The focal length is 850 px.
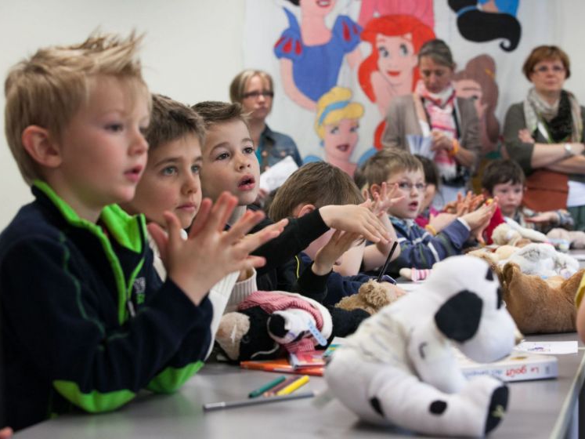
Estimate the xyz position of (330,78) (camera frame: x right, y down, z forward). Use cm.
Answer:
(25, -91, 545)

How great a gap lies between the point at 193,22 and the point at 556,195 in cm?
244

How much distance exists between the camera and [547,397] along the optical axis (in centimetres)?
104

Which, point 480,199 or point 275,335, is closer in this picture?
point 275,335

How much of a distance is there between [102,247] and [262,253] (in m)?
0.56

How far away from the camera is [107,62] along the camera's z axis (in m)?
1.12

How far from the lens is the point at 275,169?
3.77 m

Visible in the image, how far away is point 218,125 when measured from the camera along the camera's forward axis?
6.07ft

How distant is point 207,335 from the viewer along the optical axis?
3.64ft

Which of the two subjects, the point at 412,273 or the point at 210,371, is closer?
the point at 210,371

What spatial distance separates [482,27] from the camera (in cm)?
536

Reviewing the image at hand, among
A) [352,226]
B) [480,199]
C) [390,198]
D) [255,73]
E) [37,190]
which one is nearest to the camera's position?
[37,190]

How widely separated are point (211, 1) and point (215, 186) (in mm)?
3761

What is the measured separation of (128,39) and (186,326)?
1.39 ft

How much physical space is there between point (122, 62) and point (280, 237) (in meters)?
0.57

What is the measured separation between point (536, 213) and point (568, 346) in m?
3.13

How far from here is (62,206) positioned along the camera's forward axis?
3.57 feet

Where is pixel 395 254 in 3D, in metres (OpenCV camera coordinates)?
(0.31, 0.10, 2.53)

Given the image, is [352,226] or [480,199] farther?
[480,199]

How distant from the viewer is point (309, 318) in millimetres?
1304

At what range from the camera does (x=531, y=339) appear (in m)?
1.54

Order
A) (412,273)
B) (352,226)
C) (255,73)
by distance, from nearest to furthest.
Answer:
(352,226) < (412,273) < (255,73)

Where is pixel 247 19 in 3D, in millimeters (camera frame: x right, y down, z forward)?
(-290, -1279, 5409)
